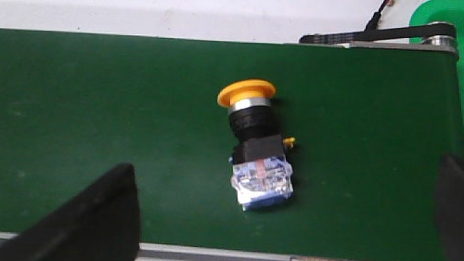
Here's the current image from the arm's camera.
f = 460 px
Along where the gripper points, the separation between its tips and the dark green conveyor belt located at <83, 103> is 19 cm.
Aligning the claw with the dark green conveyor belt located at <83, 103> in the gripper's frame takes 14 cm left and 6 cm down.
